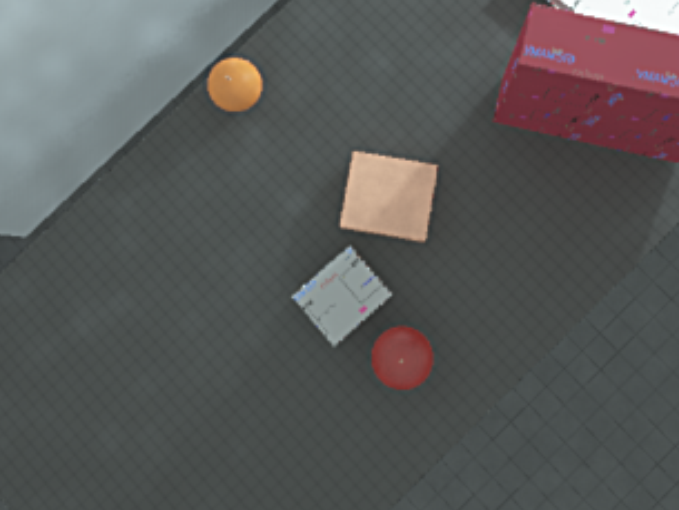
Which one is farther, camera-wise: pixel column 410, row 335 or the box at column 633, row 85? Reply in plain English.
Of pixel column 410, row 335 and the box at column 633, row 85, the camera is farther from pixel column 410, row 335.
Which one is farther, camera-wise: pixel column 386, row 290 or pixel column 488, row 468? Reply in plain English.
Of pixel column 386, row 290 and pixel column 488, row 468, the camera is farther from pixel column 488, row 468.
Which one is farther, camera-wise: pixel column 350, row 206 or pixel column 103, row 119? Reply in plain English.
Of pixel column 350, row 206 and pixel column 103, row 119, the camera is farther from pixel column 103, row 119.
